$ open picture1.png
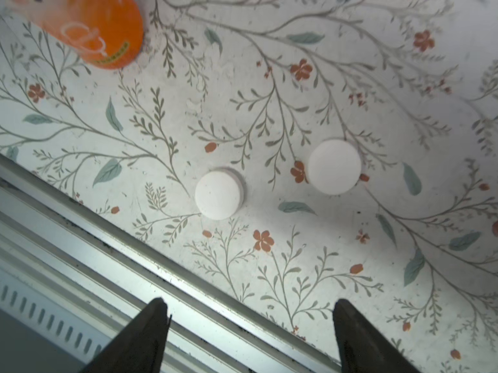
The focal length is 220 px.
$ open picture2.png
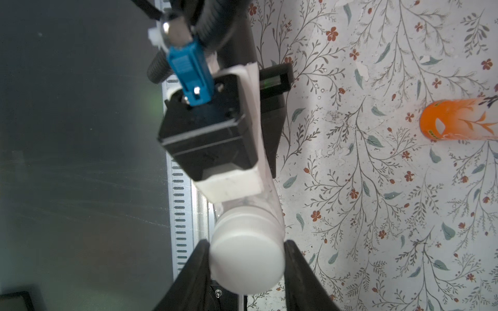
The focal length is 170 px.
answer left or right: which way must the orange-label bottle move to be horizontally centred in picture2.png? left
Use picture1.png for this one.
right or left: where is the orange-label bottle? left
